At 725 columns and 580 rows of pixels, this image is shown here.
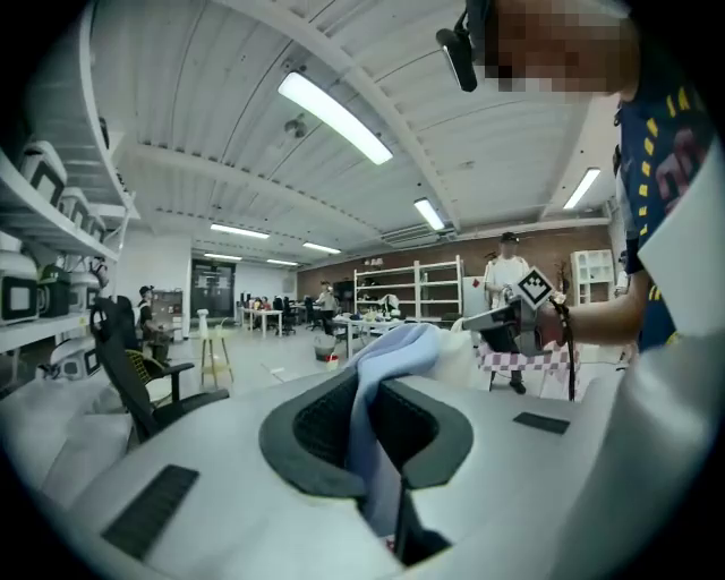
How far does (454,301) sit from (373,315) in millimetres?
2086

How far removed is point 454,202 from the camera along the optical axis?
2.919m

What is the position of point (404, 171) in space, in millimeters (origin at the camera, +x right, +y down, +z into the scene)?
(658, -1674, 2196)

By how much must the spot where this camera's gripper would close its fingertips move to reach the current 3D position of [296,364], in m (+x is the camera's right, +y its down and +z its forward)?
(-1.127, 1.322, 2.669)

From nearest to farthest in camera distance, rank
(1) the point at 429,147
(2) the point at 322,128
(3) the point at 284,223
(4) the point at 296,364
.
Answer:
(2) the point at 322,128, (1) the point at 429,147, (4) the point at 296,364, (3) the point at 284,223

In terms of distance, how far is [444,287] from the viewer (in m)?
4.013

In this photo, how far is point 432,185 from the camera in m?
2.196

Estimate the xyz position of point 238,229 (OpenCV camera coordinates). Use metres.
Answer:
(-2.465, -1.159, 2.985)

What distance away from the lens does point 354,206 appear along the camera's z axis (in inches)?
128.88

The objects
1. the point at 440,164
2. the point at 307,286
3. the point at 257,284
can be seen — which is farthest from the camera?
the point at 307,286

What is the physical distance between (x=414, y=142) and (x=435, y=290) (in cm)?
341.7

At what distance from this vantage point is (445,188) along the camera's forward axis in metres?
2.538

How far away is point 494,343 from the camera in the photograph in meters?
0.295

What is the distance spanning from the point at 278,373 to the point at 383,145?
3242 mm

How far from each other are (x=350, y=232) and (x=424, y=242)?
6.713ft

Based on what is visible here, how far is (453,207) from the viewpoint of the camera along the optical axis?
3.060 meters

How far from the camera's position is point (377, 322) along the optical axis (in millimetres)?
2628

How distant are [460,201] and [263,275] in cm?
586.2

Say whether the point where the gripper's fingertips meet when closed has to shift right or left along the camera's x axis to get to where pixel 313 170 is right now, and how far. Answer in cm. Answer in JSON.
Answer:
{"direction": "left", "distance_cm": 67.5}

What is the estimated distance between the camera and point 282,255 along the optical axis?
5508 millimetres

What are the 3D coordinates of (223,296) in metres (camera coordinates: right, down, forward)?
(-4.446, 0.327, 4.771)

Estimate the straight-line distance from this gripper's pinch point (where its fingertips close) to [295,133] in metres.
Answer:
1.780

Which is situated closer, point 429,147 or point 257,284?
point 429,147

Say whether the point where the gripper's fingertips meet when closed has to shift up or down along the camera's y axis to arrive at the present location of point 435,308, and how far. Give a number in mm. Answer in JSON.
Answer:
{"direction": "down", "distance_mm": 514}

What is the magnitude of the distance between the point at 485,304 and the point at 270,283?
20.220ft
